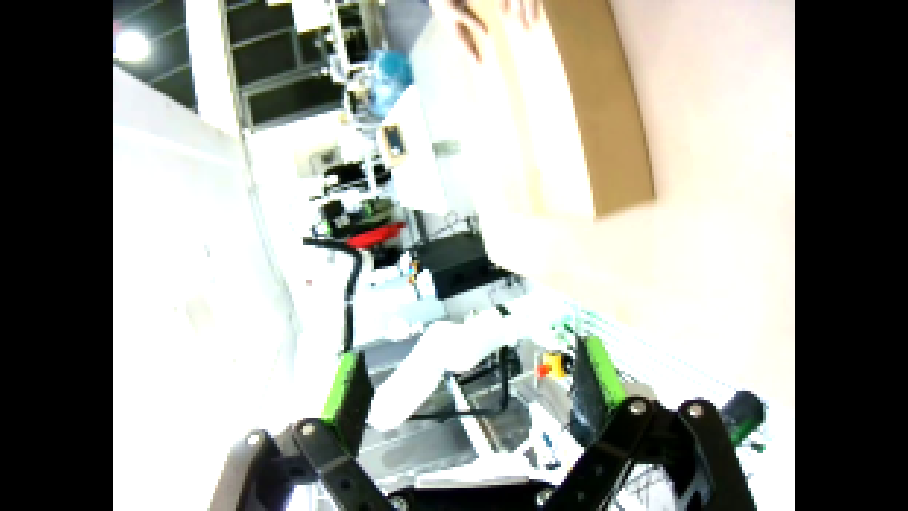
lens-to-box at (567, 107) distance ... 39.7 cm
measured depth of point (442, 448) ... 348.0 cm
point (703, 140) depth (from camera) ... 33.8 cm
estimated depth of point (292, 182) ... 555.6 cm
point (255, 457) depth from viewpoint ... 8.3 cm
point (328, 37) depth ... 504.4 cm
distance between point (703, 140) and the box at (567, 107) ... 15.7 cm
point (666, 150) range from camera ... 39.7 cm
